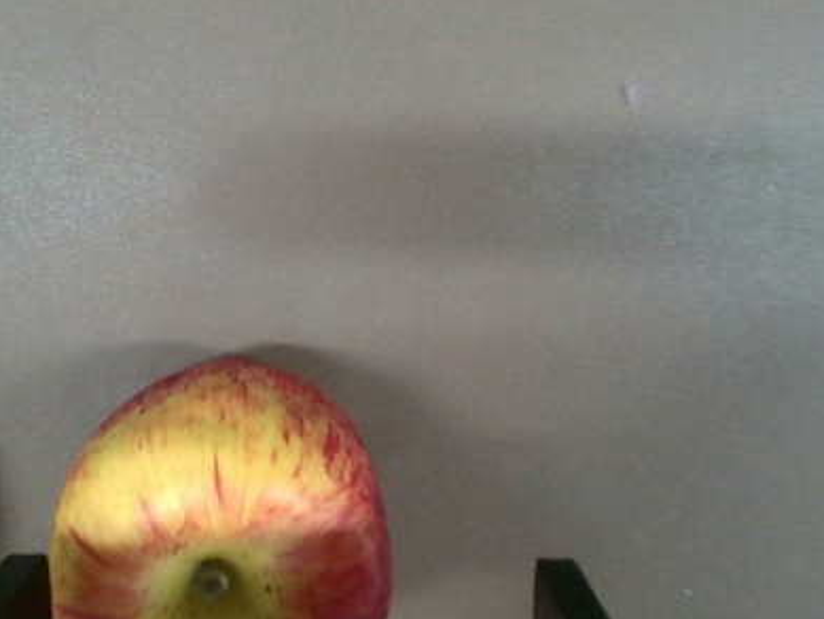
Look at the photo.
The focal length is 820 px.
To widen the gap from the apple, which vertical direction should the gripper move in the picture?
down
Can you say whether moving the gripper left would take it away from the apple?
no
